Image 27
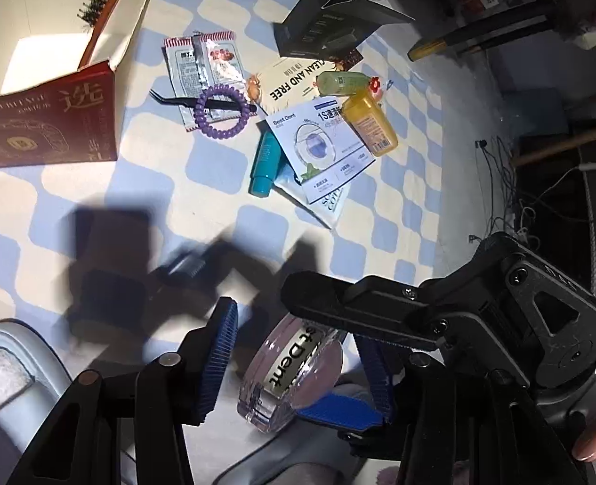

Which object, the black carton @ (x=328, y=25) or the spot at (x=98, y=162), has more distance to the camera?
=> the black carton @ (x=328, y=25)
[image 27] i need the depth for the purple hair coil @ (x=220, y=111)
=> 24.1 cm
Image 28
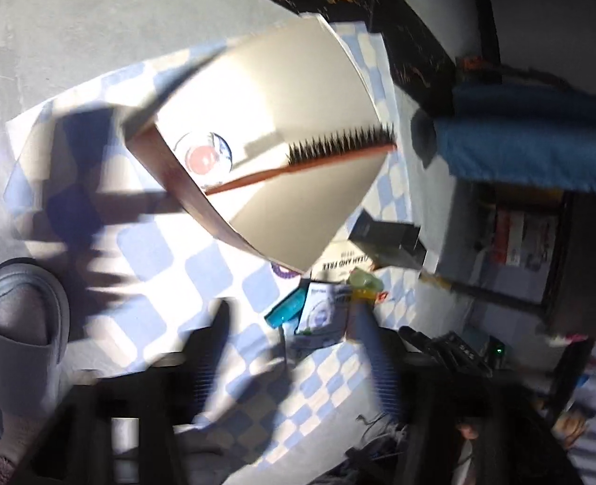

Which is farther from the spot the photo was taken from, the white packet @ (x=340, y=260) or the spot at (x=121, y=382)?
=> the white packet @ (x=340, y=260)
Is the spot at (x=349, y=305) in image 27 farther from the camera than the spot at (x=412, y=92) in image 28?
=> no
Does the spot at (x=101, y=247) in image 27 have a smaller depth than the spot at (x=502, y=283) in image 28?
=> yes
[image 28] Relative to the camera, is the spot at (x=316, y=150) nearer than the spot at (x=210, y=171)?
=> yes
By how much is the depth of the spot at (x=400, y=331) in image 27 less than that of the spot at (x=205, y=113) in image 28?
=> 15.9 cm
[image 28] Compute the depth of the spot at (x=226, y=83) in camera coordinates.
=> 26.3 cm
